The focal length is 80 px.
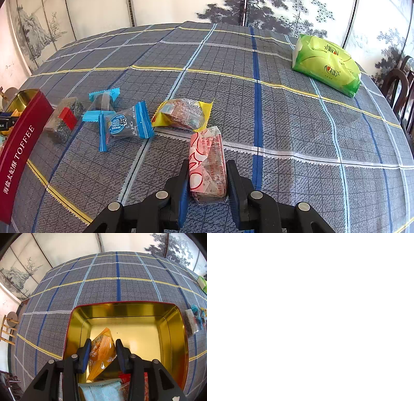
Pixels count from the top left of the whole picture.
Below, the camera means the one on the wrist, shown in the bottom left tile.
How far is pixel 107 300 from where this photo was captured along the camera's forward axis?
171 millimetres

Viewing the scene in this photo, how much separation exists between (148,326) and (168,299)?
0.104 metres

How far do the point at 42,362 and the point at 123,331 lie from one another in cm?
20.9

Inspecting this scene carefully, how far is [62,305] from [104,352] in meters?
0.170

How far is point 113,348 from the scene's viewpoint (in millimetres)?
101

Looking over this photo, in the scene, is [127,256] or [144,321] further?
[127,256]

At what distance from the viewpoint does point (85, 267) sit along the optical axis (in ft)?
0.858

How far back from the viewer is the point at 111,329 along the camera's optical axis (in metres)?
0.143

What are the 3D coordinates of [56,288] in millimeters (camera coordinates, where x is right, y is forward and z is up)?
(-169, 238, 116)

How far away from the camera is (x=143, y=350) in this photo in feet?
0.384

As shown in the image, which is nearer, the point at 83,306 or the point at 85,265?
the point at 83,306

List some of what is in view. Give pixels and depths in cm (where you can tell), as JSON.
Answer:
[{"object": "pale blue packet", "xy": [103, 392]}, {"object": "red packet", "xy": [125, 376], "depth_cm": 8.9}, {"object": "gold-lined tin", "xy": [181, 336]}, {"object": "orange snack packet", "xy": [102, 351], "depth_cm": 9.5}]

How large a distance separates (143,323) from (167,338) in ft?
0.199

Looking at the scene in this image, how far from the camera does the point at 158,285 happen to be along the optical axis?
16.7 centimetres

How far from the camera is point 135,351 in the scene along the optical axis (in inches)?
4.70

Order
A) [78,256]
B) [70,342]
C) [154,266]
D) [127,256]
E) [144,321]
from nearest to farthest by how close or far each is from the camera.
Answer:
[70,342] → [144,321] → [154,266] → [127,256] → [78,256]

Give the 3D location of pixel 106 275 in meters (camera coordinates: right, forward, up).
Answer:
(0.010, 0.211, 0.135)

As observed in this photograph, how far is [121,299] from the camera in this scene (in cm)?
16.5
